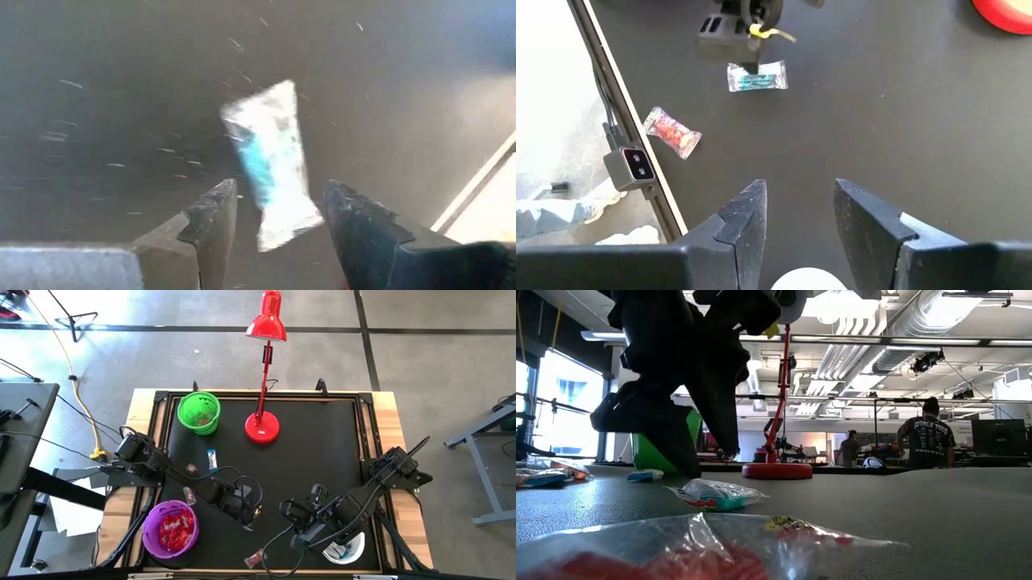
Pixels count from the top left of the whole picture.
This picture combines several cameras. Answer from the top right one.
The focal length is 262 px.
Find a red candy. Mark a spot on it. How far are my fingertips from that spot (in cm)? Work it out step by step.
Where the fingertips would meet: at (804, 190), depth ≈ 10.9 cm
Red candy: at (673, 131), depth ≈ 35.1 cm
Forward = object depth − fingertip depth = 35.1 − 10.9 = 24.2 cm
Right of the fingertips ≈ -15.3 cm
Down from the fingertips ≈ -3.7 cm
Distance = √(forward² + right² + down²) = √(24.2² + (-15.3)² + (-3.7)²) = 28.9 cm
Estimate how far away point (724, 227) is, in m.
0.064
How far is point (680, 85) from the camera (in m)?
0.358
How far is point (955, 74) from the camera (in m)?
0.350
